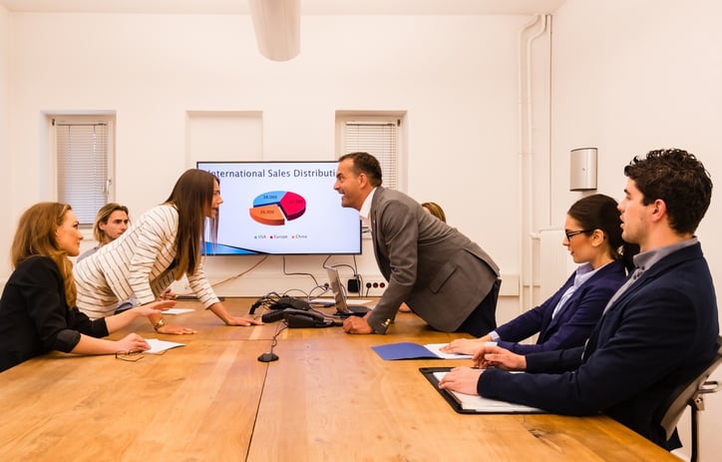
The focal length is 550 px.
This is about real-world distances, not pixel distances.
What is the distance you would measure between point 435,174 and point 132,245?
7.97 feet

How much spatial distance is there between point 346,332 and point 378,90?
2395mm

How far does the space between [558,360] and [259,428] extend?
2.68ft

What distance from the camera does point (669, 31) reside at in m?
2.78

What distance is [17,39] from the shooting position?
4020 millimetres

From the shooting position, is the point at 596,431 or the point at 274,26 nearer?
the point at 596,431

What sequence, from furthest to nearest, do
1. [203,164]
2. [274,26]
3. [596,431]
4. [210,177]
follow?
[203,164]
[274,26]
[210,177]
[596,431]

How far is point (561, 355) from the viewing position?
148 cm

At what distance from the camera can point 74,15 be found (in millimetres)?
4047

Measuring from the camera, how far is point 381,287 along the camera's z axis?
4125 mm

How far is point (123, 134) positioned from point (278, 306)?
2120 millimetres

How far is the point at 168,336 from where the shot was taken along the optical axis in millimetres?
2186

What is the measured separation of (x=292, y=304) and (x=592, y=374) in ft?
6.04

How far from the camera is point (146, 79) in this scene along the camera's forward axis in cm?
407

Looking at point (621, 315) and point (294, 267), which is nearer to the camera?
point (621, 315)

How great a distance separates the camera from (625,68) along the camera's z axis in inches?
126

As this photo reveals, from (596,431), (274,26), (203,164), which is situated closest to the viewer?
(596,431)

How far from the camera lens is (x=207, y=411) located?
1247 millimetres

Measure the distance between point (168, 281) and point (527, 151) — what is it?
2.82 metres

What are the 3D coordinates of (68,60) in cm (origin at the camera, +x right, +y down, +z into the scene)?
(-215, -125, 404)

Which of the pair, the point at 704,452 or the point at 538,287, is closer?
the point at 704,452

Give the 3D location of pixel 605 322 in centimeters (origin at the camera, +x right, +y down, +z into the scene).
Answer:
(57, 21, 129)

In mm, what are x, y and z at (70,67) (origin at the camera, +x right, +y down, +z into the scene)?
(-2133, -1200, 4039)
